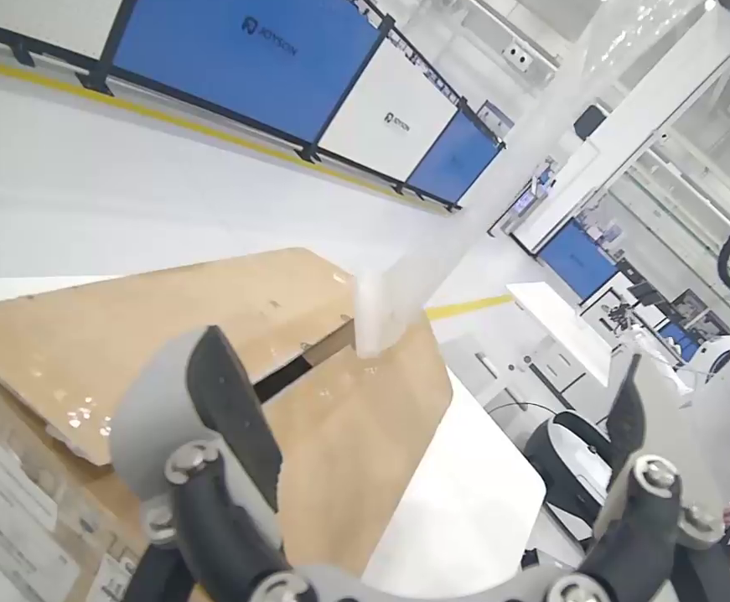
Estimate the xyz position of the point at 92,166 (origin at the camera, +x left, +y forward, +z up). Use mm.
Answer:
(1023, 1687, 504)

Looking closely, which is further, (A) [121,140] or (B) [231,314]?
(A) [121,140]

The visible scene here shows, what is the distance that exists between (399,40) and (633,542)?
341.3cm

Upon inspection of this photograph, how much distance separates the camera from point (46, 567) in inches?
8.97

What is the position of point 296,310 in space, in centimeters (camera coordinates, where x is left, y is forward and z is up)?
(5.7, 35.1, -0.8)

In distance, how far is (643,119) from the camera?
4.59 m

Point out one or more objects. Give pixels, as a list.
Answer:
- tape [522,144]
- box [134,363]

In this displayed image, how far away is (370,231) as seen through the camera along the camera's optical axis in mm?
3036

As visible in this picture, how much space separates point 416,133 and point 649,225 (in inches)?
176.31

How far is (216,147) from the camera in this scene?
97.40 inches

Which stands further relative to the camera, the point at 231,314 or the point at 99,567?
the point at 231,314

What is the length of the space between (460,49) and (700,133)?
3787mm

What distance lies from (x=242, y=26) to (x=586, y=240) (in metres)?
5.55

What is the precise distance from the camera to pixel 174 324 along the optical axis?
273 millimetres

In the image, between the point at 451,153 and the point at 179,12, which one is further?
the point at 451,153

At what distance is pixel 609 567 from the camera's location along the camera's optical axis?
0.189ft

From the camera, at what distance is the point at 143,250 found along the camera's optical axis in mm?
1496

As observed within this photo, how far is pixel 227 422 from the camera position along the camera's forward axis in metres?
0.09
